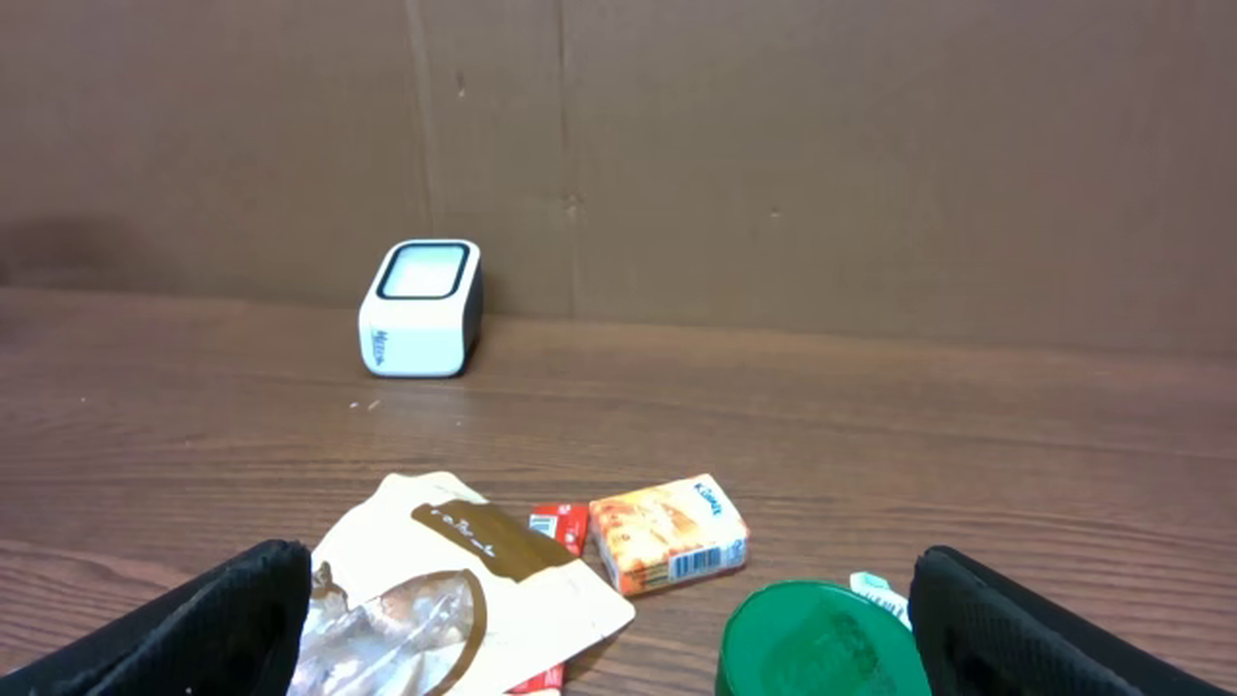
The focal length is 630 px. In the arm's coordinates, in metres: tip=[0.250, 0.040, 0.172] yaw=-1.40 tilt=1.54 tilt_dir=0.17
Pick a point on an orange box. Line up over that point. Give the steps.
Orange box: pixel (667, 528)
Where the gripper would land: below the picture
Error right in the picture ≈ 0.026 m
Error up in the picture ≈ 0.184 m
Picture right, in the arm's axes = (cos(yaw), sin(yaw)) = (cos(-1.40), sin(-1.40)) = (0.170, -0.985)
Picture up, in the arm's axes = (-sin(yaw), cos(yaw)) = (0.985, 0.170)
Move = error right × picture right + error up × picture up = 0.026 × (0.170, -0.985) + 0.184 × (0.985, 0.170) = (0.186, 0.006) m
New position = tip + move = (0.250, 0.040) + (0.186, 0.006) = (0.436, 0.046) m
Distance to move = √(0.186² + 0.006²) = 0.186 m
Lined up before the move (within 0.02 m)? 0.186 ≥ 0.02, so no
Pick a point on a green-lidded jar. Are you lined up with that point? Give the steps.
Green-lidded jar: pixel (814, 640)
Where the gripper would land: below the picture
Error right in the picture ≈ 0.062 m
Error up in the picture ≈ 0.067 m
Picture right, in the arm's axes = (cos(yaw), sin(yaw)) = (cos(-1.40), sin(-1.40)) = (0.170, -0.985)
Picture up, in the arm's axes = (-sin(yaw), cos(yaw)) = (0.985, 0.170)
Move = error right × picture right + error up × picture up = 0.062 × (0.170, -0.985) + 0.067 × (0.985, 0.170) = (0.077, -0.050) m
New position = tip + move = (0.250, 0.040) + (0.077, -0.050) = (0.327, -0.010) m
Distance to move = √(0.077² + (-0.050)²) = 0.092 m
Lined up (within 0.02 m)? 0.092 ≥ 0.02, so no
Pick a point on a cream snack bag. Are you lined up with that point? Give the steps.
Cream snack bag: pixel (457, 602)
Where the gripper would land: below the picture
Error right in the picture ≈ -0.072 m
Error up in the picture ≈ 0.129 m
Picture right, in the arm's axes = (cos(yaw), sin(yaw)) = (cos(-1.40), sin(-1.40)) = (0.170, -0.985)
Picture up, in the arm's axes = (-sin(yaw), cos(yaw)) = (0.985, 0.170)
Move = error right × picture right + error up × picture up = -0.072 × (0.170, -0.985) + 0.129 × (0.985, 0.170) = (0.115, 0.093) m
New position = tip + move = (0.250, 0.040) + (0.115, 0.093) = (0.365, 0.133) m
Distance to move = √(0.115² + 0.093²) = 0.148 m
Lined up (within 0.02 m)? 0.148 ≥ 0.02, so no
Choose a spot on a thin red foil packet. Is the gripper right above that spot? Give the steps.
Thin red foil packet: pixel (561, 521)
Where the gripper would land: below the picture
Error right in the picture ≈ -0.034 m
Error up in the picture ≈ 0.211 m
Picture right, in the arm's axes = (cos(yaw), sin(yaw)) = (cos(-1.40), sin(-1.40)) = (0.170, -0.985)
Picture up, in the arm's axes = (-sin(yaw), cos(yaw)) = (0.985, 0.170)
Move = error right × picture right + error up × picture up = -0.034 × (0.170, -0.985) + 0.211 × (0.985, 0.170) = (0.202, 0.069) m
New position = tip + move = (0.250, 0.040) + (0.202, 0.069) = (0.452, 0.109) m
Distance to move = √(0.202² + 0.069²) = 0.213 m
Lined up (within 0.02 m)? 0.213 ≥ 0.02, so no
